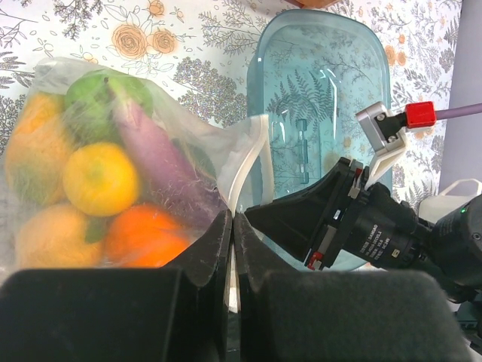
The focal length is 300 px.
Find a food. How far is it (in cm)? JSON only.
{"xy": [144, 237], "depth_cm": 26.0}
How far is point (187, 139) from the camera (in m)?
0.317
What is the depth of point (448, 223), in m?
0.217
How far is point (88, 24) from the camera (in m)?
0.323
